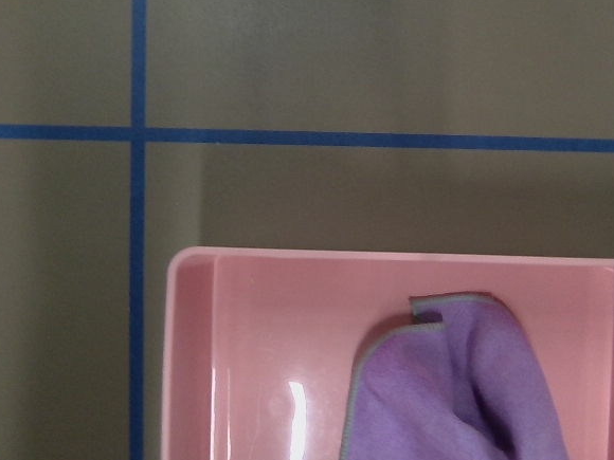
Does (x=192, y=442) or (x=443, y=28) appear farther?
(x=443, y=28)

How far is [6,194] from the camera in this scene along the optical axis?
34.2cm

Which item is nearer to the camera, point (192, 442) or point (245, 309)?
point (192, 442)

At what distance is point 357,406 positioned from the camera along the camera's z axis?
34.9 centimetres

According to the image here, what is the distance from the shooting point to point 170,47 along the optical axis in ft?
1.13

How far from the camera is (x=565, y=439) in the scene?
36.8 centimetres

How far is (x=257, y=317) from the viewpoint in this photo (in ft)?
1.15

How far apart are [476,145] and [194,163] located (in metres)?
0.21

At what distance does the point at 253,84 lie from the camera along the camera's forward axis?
34.7 centimetres

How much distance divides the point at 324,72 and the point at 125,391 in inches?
10.62

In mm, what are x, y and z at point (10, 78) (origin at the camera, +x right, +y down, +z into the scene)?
(-207, -106, 339)

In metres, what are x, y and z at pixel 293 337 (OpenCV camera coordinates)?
(-0.009, 0.077, 0.353)

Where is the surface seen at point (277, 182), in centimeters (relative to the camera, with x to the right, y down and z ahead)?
(-2.1, -3.4, 35.1)

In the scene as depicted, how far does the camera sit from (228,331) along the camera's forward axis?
1.149 feet

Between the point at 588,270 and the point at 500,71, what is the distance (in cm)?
16.1

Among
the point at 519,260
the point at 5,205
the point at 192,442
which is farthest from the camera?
the point at 5,205

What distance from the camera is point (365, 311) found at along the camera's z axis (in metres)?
0.35

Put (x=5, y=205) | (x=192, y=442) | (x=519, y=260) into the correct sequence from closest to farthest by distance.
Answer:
(x=519, y=260)
(x=192, y=442)
(x=5, y=205)

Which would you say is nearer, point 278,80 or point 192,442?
point 192,442

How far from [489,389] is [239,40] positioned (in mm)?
295

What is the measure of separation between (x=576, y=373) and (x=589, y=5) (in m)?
0.27

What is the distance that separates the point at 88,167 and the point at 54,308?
0.10m

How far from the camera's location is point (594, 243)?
0.36 meters
